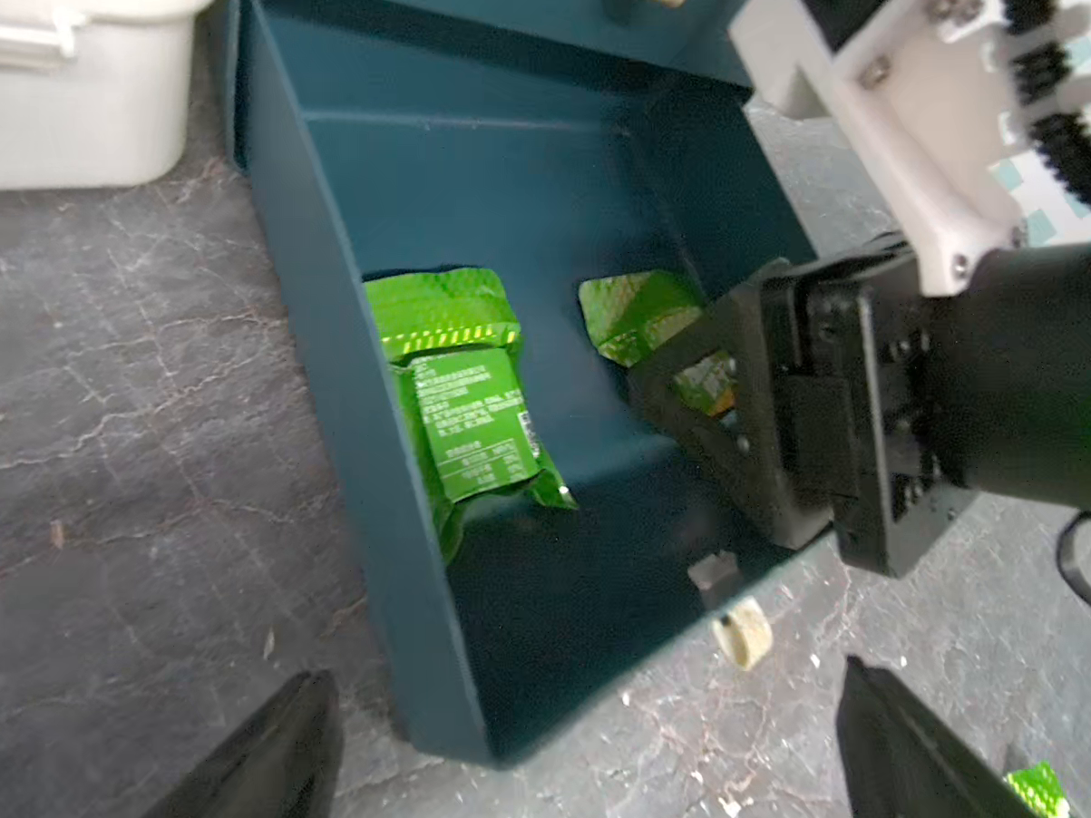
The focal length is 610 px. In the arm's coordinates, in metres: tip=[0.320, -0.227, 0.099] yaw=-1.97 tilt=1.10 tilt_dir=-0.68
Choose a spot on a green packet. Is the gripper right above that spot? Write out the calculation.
Green packet: at (447, 322)
Spot straight below the gripper: (436, 737)
Gap right in the picture ≈ -0.013 m
Gap up in the picture ≈ 0.107 m
Picture right, in the arm's axes = (cos(yaw), sin(yaw)) = (cos(-1.97), sin(-1.97)) = (-0.389, -0.921)
Picture up, in the arm's axes = (-sin(yaw), cos(yaw)) = (0.921, -0.389)
Move = gap right × picture right + gap up × picture up = -0.013 × (-0.389, -0.921) + 0.107 × (0.921, -0.389) = (0.104, -0.030) m
Target = tip + move = (0.320, -0.227) + (0.104, -0.030) = (0.424, -0.257) m
Distance to move = √(0.104² + (-0.030)²) = 0.108 m
Lined up (within 0.02 m)? 0.108 ≥ 0.02, so no
